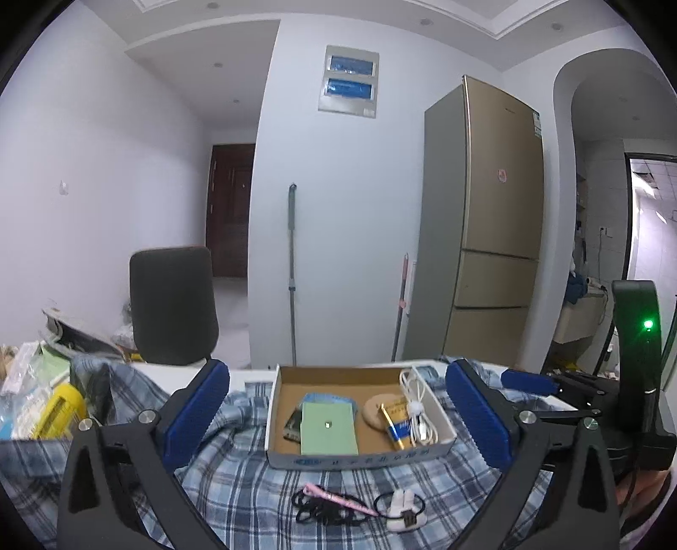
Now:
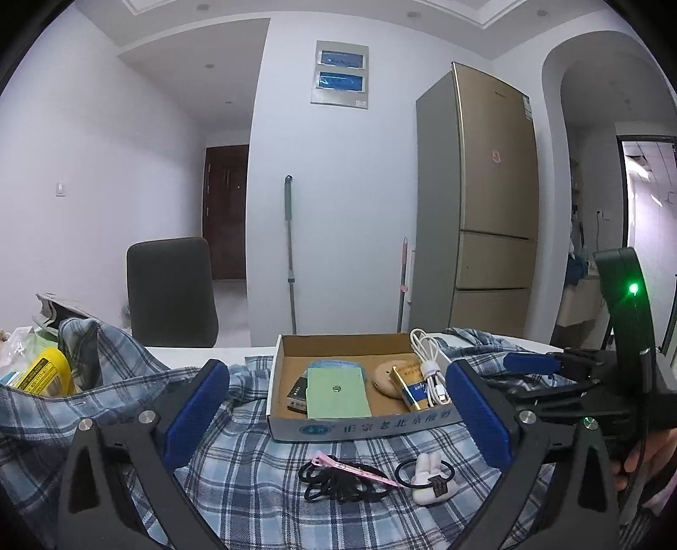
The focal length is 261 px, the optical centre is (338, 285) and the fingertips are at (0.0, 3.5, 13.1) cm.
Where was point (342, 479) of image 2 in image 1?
[328, 507]
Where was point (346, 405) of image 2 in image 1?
[336, 441]
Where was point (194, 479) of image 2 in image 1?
[202, 501]
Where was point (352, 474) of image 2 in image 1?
[336, 503]
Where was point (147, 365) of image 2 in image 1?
[155, 397]
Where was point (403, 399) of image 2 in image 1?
[388, 434]
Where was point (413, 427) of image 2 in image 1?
[394, 461]
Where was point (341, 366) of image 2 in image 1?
[334, 401]
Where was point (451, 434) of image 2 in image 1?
[428, 469]
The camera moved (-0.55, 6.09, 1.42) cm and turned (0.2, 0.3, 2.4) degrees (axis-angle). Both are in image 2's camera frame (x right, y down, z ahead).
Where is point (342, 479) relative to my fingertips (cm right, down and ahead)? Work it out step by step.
Same point in image 1: (328, 507)
Lens distortion: too large to triangulate
Depth by eye ~ 17.9 cm
Right of the camera ~ 0.4 cm
Down from the camera ~ 16.8 cm
Offset = (right, down, depth) - fingertips = (0.4, 16.8, 17.9) - (0.0, 3.5, 13.1) = (0.4, 13.3, 4.8) cm
If I closed now, would that point be between the fingertips? no
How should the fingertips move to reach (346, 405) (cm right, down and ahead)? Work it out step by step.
Same point in image 1: (336, 441)
Lens distortion: too large to triangulate
Depth by eye ~ 27.0 cm
Right of the camera ~ 0.9 cm
Down from the camera ~ 13.5 cm
Offset = (right, down, depth) - fingertips = (0.9, 13.5, 27.0) - (0.0, 3.5, 13.1) = (0.9, 10.0, 13.9) cm
If I closed now, would that point be between the fingertips? no
